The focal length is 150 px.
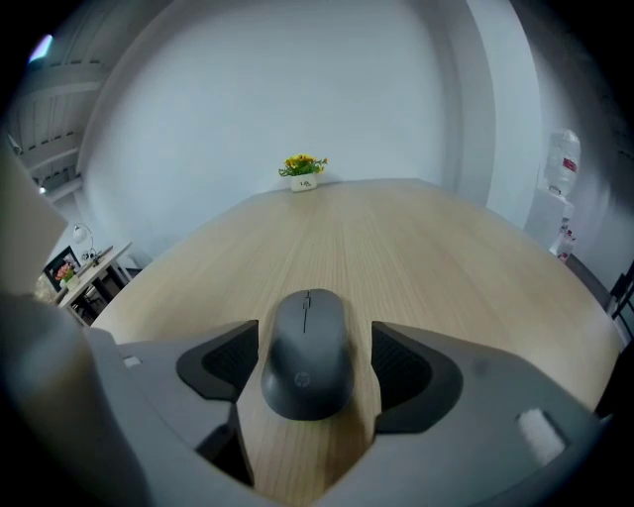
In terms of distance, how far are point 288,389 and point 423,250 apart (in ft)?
0.74

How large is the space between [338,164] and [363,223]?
23.82 inches

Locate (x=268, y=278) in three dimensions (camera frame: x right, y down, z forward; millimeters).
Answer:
(-65, 36, 194)

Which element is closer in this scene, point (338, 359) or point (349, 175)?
point (338, 359)

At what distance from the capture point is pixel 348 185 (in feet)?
2.13

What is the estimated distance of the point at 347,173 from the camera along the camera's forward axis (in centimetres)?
75.6

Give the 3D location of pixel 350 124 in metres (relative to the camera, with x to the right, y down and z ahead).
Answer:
(0.166, -0.641, 0.609)

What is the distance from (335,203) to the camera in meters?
0.43

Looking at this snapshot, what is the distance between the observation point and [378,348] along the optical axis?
6.8 cm

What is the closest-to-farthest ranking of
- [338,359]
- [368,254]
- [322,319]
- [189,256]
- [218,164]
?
[338,359], [322,319], [368,254], [189,256], [218,164]

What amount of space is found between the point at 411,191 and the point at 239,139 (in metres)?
0.93

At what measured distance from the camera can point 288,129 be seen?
0.65 meters

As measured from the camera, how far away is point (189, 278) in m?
0.22

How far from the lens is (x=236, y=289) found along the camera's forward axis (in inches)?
7.20

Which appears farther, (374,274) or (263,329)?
(374,274)

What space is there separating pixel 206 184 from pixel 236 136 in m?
0.41

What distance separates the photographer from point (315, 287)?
16.8 cm

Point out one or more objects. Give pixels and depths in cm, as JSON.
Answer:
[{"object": "dark grey computer mouse", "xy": [307, 352], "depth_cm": 7.7}, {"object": "light wooden table", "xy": [447, 258], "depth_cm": 16.6}, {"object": "flower pot", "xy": [303, 169], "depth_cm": 62.6}]
